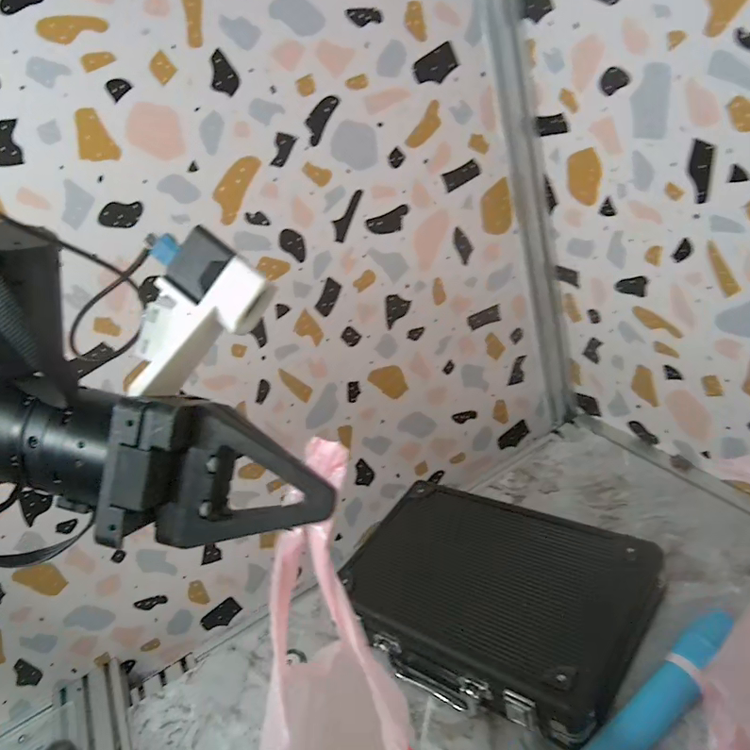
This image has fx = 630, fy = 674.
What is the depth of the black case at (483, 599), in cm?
63.2
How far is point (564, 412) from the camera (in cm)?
95.4
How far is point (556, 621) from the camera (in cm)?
59.3
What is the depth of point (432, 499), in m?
0.789
